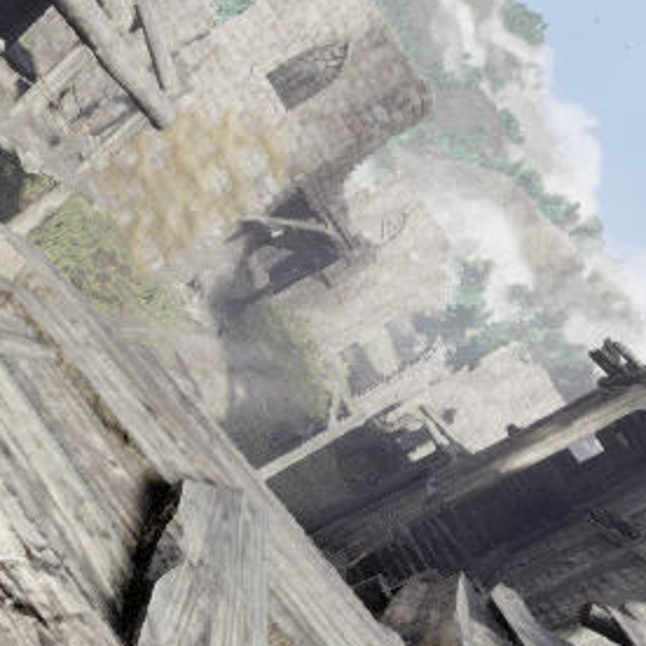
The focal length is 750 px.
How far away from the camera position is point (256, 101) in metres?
24.8

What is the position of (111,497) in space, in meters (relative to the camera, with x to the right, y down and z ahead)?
(-0.69, 0.56, 2.38)

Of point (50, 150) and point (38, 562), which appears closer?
point (38, 562)

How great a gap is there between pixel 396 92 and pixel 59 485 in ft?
78.6

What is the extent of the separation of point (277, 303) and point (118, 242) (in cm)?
1962

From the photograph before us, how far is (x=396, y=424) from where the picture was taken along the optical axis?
1420 inches

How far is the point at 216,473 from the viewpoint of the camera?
3382mm

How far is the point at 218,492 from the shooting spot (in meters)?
2.95

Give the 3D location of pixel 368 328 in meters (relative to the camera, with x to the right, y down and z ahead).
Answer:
(2.74, 0.32, 48.46)

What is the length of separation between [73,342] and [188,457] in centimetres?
70

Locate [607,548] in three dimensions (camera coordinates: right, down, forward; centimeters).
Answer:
(542, 434, 1506)

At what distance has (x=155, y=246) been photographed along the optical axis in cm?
2483

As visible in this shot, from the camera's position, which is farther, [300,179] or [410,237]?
[410,237]

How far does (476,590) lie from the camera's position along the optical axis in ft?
27.3

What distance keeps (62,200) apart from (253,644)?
1437 cm

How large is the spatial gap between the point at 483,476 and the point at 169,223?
13638 millimetres

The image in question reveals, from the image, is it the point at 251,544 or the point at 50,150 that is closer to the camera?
the point at 251,544

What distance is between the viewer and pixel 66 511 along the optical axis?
78.8 inches

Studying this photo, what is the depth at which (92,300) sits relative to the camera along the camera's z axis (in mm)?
19210

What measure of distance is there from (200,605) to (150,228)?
23773 millimetres

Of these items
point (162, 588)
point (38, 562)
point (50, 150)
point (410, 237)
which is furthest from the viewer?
point (410, 237)

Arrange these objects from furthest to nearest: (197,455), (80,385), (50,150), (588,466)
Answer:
1. (588,466)
2. (50,150)
3. (197,455)
4. (80,385)

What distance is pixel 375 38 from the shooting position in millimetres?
24599
